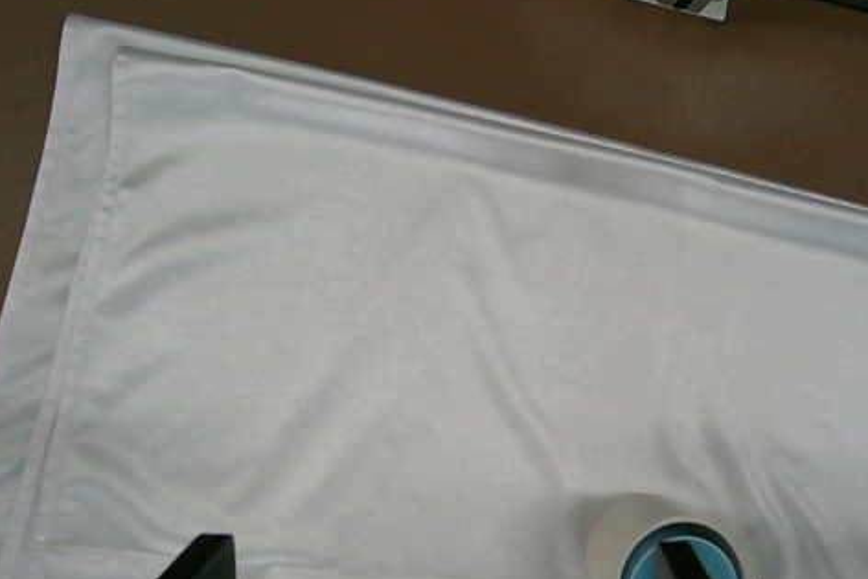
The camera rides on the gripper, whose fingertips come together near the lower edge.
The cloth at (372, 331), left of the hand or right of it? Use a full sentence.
Relative to the gripper, the cloth at (372, 331) is on the left.
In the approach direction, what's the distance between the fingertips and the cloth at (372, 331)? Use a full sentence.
The along-axis distance from the fingertips to the cloth at (372, 331) works out to 36.6 centimeters.
